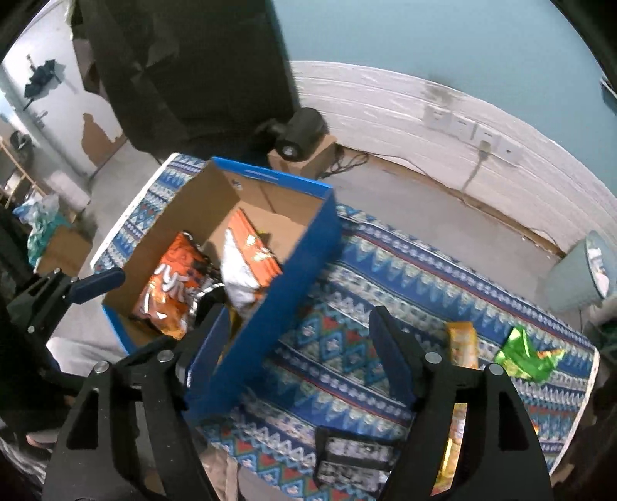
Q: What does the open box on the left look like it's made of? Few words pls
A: Cardboard
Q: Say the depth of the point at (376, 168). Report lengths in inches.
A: Approx. 34.8 inches
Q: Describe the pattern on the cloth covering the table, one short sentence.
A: It has rows of geometric shapes in blue, white and red.
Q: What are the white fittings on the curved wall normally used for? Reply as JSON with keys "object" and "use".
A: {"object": "wall sockets", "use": "plugging in electrical devices for power"}
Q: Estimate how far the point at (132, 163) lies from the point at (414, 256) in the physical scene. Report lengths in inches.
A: Approx. 76.6 inches
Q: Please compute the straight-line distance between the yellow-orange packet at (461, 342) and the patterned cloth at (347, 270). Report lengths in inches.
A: Approx. 7.3 inches
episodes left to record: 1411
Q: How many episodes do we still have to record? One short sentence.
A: There are 1411 episodes left to record.
